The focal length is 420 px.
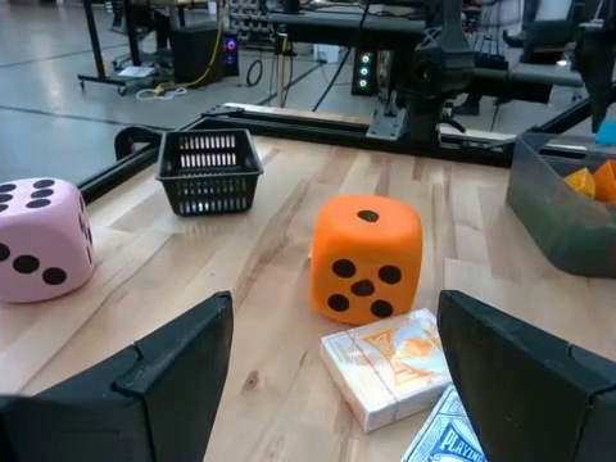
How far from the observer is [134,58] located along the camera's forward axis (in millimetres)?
4481

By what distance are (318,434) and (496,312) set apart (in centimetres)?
19.4

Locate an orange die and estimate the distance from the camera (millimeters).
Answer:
(365,257), 295 millimeters

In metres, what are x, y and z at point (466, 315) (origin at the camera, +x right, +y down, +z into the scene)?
(0.035, 0.019, 0.092)

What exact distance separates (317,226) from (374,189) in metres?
0.251

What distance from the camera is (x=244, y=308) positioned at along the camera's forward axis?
34.3 cm

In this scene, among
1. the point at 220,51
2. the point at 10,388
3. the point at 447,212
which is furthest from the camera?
the point at 220,51

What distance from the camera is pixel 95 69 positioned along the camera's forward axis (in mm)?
4690

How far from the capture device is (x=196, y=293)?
35.6 cm

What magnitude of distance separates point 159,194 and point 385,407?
38.1 cm

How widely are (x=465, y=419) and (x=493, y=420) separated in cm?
18.4

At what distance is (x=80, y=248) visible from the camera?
33.6cm

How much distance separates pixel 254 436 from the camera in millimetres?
246

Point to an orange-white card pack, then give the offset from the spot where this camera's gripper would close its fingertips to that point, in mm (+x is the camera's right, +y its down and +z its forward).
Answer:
[392,370], offset (46, 71, 162)

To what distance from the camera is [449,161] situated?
2.118 feet

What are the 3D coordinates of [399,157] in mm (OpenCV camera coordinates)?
(143, -115, 653)

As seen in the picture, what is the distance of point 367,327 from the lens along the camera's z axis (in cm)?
30.4

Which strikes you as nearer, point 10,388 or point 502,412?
point 502,412

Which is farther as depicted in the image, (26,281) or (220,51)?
(220,51)
